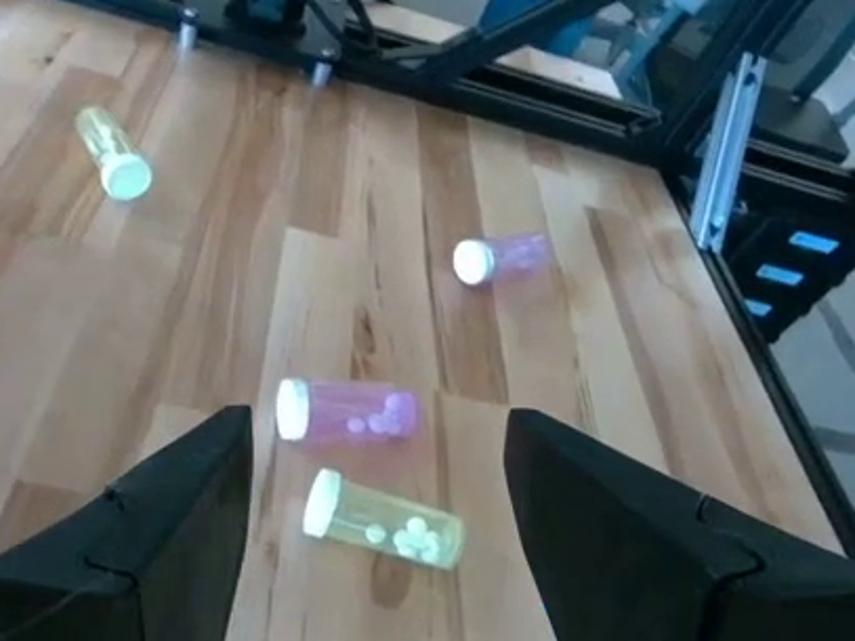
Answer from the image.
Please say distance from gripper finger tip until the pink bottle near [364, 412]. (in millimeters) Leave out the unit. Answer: 202
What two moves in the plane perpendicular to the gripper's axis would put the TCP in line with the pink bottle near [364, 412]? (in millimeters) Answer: right: 5; down: 89
